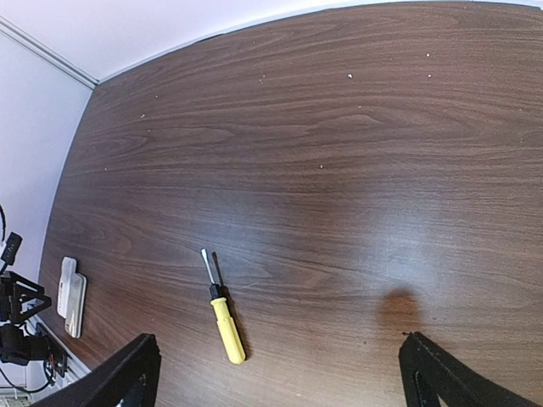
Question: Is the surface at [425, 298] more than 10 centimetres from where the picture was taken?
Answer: yes

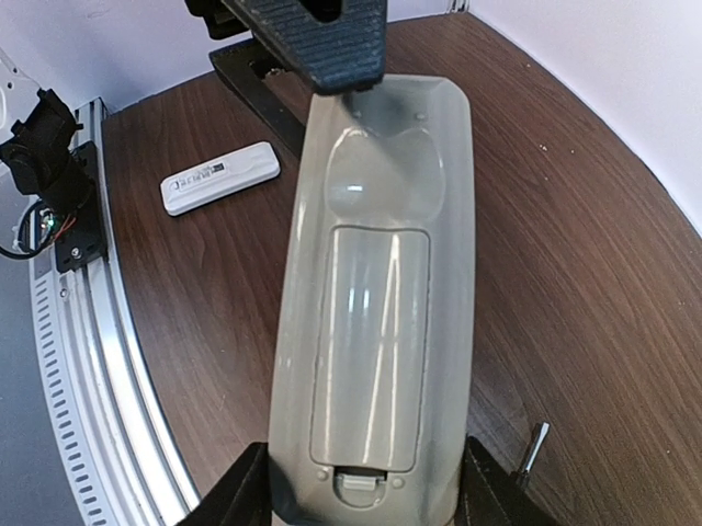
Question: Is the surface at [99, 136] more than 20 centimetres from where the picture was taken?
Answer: yes

